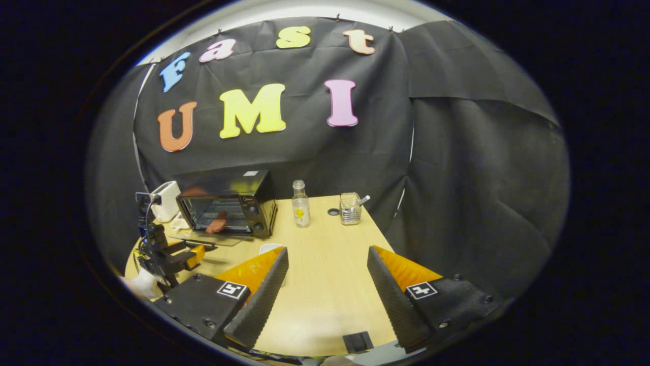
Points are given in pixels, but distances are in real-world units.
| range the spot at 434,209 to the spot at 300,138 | 31 inches. |
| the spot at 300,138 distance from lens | 29 inches. |
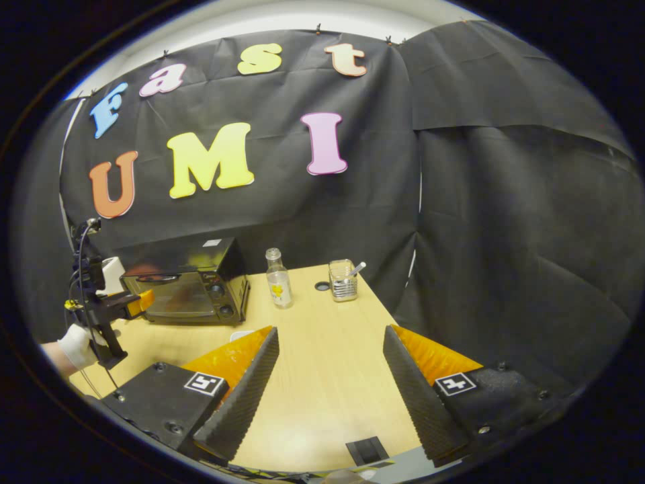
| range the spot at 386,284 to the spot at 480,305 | 20 inches. |
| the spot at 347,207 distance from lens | 34 inches. |
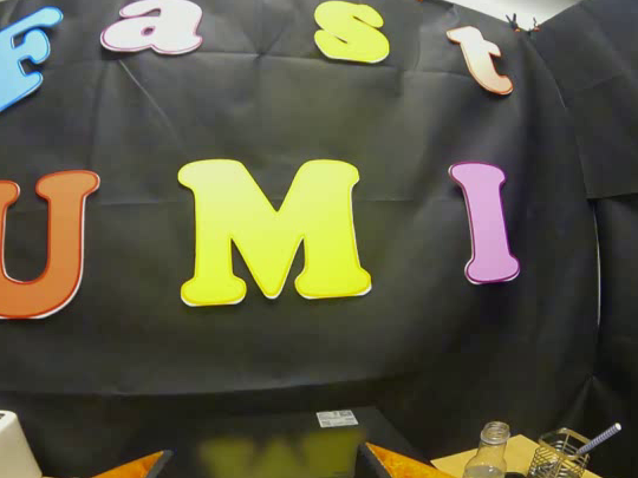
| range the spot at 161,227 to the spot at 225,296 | 6 inches. |
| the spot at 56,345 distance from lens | 19 inches. |
